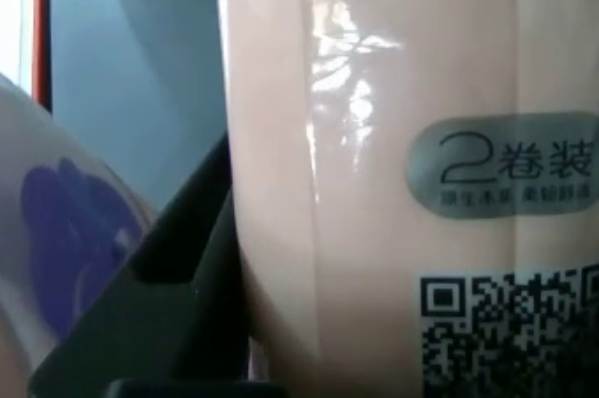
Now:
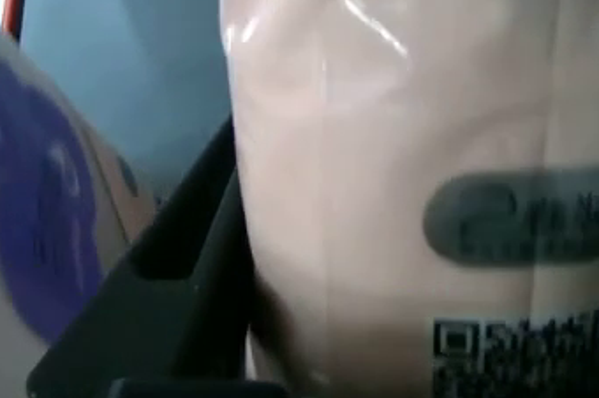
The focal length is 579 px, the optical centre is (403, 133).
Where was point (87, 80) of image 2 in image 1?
[118, 136]
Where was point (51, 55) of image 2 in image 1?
[81, 114]
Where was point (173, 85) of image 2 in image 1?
[203, 135]
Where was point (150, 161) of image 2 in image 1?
hidden
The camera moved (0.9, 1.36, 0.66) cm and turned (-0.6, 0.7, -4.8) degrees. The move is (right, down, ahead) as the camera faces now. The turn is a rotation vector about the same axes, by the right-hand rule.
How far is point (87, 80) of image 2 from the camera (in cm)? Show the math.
Same point in image 1: (118, 136)
Lens distortion: small
Corrected for the turn = (118, 136) rotated by (0.6, -0.7, 4.8) degrees = (110, 106)
Disparity in y = 106 - 80 = 26 px
Pixels from centre = 106 - 133 = -27 px
Depth = (focal length * move down - pixels from centre * move ahead) / disparity = (579 * 1.36 - (-27) * 0.66) / 26 = (787.44 - (-17.82)) / 26 = 805.26 / 26 = 31.0 cm
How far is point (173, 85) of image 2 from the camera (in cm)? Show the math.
Same point in image 1: (203, 135)
Lens distortion: small
Corrected for the turn = (203, 135) rotated by (0.6, -0.7, 4.8) degrees = (196, 112)
Disparity in y = 112 - 85 = 27 px
Pixels from centre = 112 - 133 = -21 px
Depth = (focal length * move down - pixels from centre * move ahead) / disparity = (579 * 1.36 - (-21) * 0.66) / 27 = (787.44 - (-13.86)) / 27 = 801.3 / 27 = 29.7 cm
